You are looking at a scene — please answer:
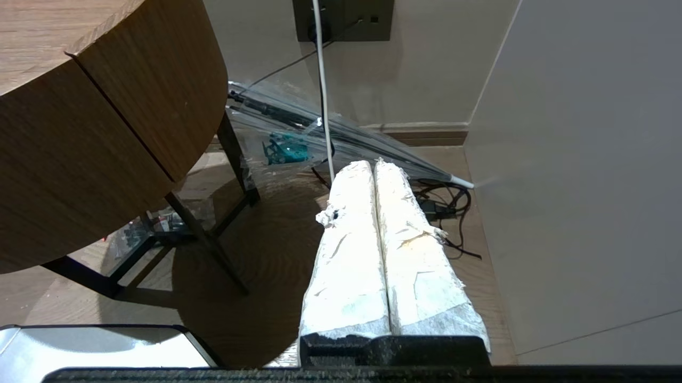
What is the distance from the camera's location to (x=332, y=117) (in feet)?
2.595

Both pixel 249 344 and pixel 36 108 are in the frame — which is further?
pixel 249 344

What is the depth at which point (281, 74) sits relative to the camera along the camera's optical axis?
0.732 metres

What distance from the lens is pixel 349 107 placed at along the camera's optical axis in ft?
2.660

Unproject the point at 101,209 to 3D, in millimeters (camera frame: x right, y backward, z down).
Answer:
(-212, -299, 14)

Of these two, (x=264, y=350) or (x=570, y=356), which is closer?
(x=570, y=356)

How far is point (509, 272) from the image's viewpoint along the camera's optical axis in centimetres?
67.0

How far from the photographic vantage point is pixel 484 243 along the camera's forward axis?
76.3cm

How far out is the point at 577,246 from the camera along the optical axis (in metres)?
0.466

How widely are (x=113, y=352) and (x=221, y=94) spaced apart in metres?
0.357

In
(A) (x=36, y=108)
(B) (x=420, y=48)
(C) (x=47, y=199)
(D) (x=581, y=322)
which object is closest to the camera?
(A) (x=36, y=108)

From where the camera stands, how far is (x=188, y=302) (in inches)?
29.01

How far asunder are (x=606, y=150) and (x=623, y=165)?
31mm

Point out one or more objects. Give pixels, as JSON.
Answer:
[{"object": "folded clear umbrella", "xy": [341, 131]}]

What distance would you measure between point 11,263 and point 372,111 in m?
0.687

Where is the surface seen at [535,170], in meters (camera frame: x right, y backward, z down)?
(0.317, -0.563, -0.037)

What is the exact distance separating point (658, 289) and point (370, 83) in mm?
583

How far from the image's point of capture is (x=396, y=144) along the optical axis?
0.821 metres
